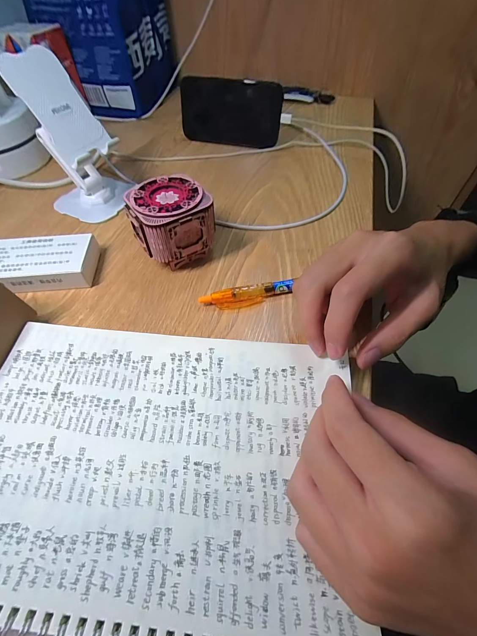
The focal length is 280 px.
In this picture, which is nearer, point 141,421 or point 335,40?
point 141,421

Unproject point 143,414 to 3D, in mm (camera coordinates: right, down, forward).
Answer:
(-65, 68, 179)

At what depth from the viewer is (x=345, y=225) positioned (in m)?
0.326

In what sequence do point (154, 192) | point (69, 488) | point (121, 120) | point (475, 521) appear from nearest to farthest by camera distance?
1. point (475, 521)
2. point (69, 488)
3. point (154, 192)
4. point (121, 120)

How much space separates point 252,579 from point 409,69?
2.386ft

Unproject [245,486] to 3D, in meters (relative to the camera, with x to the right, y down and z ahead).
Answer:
(0.004, 0.101, 0.151)

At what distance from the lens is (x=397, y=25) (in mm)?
503

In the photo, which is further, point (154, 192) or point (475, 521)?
point (154, 192)

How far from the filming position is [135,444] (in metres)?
0.165

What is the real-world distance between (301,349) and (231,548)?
13.4cm

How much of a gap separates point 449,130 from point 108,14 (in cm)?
59.4

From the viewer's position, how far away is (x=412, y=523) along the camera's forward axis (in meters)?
0.092

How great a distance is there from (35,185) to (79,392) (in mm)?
333

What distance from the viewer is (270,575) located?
0.409 feet

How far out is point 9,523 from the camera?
0.450ft

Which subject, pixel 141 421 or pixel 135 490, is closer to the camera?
pixel 135 490

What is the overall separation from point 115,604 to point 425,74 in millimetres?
773

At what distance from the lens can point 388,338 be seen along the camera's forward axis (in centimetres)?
18.5

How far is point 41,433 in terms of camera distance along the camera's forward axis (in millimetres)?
170

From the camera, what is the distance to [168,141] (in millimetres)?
484

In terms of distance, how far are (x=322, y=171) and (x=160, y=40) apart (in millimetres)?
433

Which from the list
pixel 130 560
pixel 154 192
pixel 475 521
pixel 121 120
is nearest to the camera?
pixel 475 521

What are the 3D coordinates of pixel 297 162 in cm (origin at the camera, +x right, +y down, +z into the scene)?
(8.1, -20.9, 42.3)
